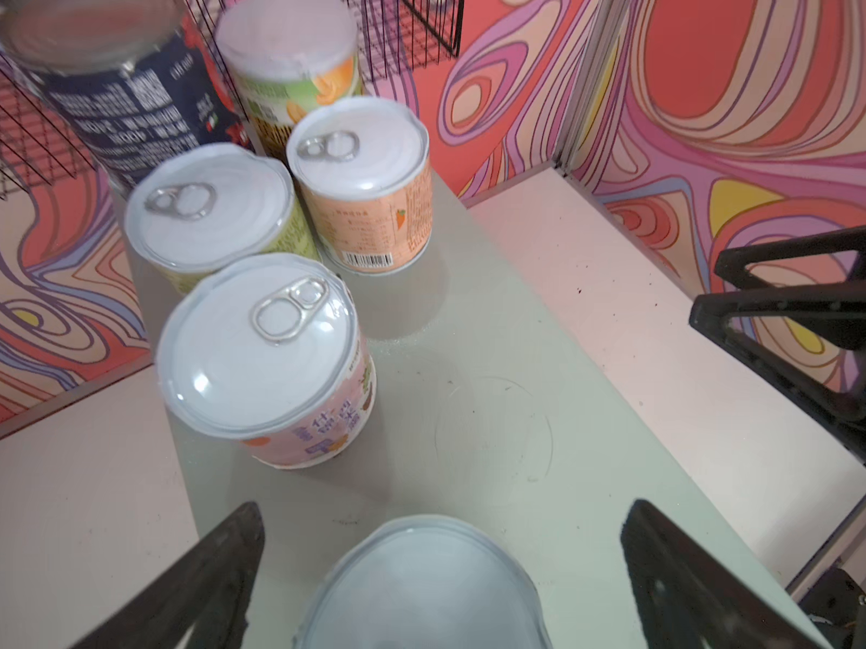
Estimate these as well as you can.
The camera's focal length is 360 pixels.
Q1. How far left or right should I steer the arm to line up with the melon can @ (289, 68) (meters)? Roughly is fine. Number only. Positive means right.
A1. -0.08

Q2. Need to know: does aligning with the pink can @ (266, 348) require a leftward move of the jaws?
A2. Yes.

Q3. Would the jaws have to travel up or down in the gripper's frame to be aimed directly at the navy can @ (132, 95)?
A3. up

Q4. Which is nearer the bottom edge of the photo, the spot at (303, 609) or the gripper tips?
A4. The spot at (303, 609).

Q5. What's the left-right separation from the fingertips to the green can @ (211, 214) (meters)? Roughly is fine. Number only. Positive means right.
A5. -0.11

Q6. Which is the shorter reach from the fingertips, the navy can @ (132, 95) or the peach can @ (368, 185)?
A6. peach can

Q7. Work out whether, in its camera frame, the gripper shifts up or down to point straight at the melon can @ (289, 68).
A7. up

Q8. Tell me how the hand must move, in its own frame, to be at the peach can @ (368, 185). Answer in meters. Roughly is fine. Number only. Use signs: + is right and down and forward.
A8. [-0.03, -0.06, 0.13]

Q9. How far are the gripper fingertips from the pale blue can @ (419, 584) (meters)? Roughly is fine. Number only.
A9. 0.03

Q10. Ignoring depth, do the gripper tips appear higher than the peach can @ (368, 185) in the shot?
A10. No.

